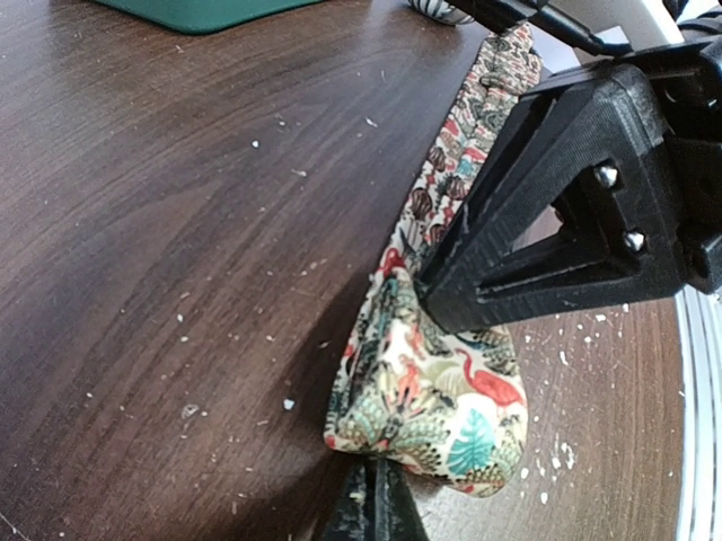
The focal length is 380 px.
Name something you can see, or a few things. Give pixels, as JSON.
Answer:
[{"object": "tie", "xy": [434, 410]}]

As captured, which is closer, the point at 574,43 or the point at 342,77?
the point at 574,43

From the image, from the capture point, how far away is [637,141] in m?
0.071

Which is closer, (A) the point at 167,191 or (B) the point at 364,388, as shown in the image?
(B) the point at 364,388

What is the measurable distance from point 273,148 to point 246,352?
9.2 cm

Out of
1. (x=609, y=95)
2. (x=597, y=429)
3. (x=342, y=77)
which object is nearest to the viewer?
(x=609, y=95)

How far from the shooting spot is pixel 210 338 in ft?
0.339

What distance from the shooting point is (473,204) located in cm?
10.9

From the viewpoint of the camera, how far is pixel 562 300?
0.099m

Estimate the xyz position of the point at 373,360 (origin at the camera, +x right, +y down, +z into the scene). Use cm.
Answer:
(0.1, 1.8, 8.7)

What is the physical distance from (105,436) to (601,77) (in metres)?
0.160

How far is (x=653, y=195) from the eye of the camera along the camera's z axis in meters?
0.076

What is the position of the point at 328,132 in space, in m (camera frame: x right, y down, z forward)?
(-0.021, -0.071, 0.172)

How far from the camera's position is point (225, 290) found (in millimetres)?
113

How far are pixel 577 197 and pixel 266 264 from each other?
10.3 centimetres

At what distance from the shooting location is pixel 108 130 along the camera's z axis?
0.418 ft

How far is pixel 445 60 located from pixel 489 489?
31.7 cm

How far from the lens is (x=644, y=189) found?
0.077 meters
